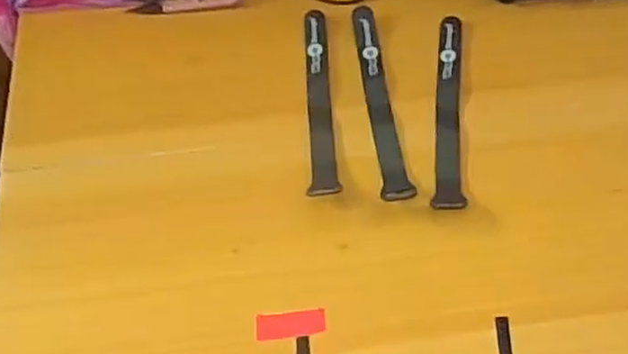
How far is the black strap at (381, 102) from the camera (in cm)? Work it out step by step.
Endpoints: (367, 6), (399, 200)
Physical size: about 16.0 cm
Size in the image = sqrt((399 - 367)^2 + (200 - 6)^2) = 197 px
Focal length: about 680 px
Depth = focal length * physical size / size in the image = 680 * 16.0 / 197 = 55.2 cm
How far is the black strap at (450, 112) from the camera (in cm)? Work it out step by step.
Endpoints: (449, 16), (448, 209)
Physical size: about 15.5 cm
Size in the image = sqrt((449 - 448)^2 + (209 - 16)^2) = 193 px
Depth = focal length * physical size / size in the image = 680 * 15.5 / 193 = 54.6 cm
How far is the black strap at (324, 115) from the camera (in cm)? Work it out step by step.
Endpoints: (320, 10), (325, 195)
Physical size: about 14.9 cm
Size in the image = sqrt((325 - 320)^2 + (195 - 10)^2) = 185 px
Depth = focal length * physical size / size in the image = 680 * 14.9 / 185 = 54.8 cm
